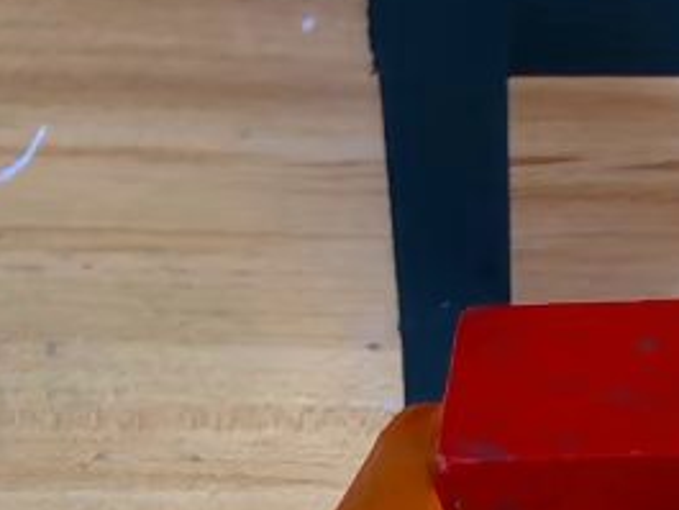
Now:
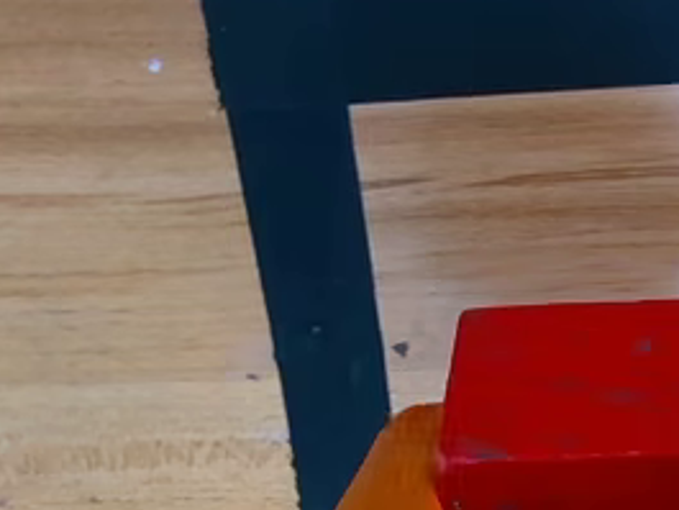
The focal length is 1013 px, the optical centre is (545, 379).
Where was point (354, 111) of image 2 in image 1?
[513, 84]
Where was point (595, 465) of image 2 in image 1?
moved
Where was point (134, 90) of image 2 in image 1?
[283, 48]
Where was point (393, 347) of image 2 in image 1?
hidden
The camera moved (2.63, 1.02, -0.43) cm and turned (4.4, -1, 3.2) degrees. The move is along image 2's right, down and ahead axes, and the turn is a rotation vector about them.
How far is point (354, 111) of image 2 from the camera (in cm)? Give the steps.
In image 1: (513, 84)
Lens distortion: small
Corrected for the turn = (513, 84) rotated by (-4.4, 1, -3.2) degrees = (517, 168)
Shift in x = 517 - 354 = 163 px
Pixels from centre = 517 - 545 = -28 px
Depth = (focal length * move right - pixels from centre * move ahead) / shift = (1013 * 2.63 - (-28) * (-0.43)) / 163 = (2664.19 - 12.04) / 163 = 2652.15 / 163 = 16.3 cm
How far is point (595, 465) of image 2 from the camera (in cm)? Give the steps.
In image 1: it moved, so can't triangulate
Depth by eye ≈ 10.9 cm
